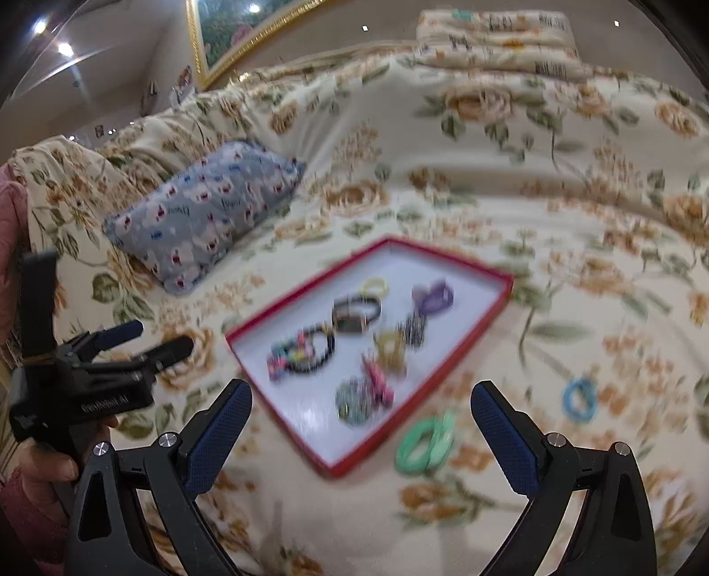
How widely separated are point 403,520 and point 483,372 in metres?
0.149

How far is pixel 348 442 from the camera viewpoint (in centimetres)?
19.5

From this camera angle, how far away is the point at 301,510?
0.142 m

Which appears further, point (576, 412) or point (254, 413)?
point (254, 413)

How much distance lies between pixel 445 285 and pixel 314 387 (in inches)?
7.45

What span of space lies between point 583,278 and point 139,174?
106.5cm

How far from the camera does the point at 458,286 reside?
13.26 inches

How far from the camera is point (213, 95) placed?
0.763 meters

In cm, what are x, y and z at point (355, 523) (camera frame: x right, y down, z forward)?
(0.0, 15.1, 12.9)

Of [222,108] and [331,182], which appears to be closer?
[331,182]

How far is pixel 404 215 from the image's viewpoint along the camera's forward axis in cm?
58.4

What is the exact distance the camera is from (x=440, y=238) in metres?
0.472

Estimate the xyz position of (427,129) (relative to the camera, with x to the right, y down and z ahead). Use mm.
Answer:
(168, -376, 556)

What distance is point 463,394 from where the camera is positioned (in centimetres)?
20.7

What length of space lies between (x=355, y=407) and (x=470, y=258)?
0.292 meters

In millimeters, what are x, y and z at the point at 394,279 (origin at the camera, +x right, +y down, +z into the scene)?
(55, -11, 376)

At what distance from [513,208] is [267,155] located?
0.721 metres

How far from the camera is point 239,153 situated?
2.328 feet

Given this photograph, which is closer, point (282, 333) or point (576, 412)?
point (576, 412)

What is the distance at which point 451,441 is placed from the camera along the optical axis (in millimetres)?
157

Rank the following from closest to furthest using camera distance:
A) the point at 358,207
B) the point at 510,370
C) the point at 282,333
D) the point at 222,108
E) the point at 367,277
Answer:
the point at 510,370 < the point at 282,333 < the point at 367,277 < the point at 358,207 < the point at 222,108

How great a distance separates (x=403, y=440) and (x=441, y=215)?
1.540 feet

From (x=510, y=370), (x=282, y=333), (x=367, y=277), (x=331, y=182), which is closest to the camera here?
(x=510, y=370)
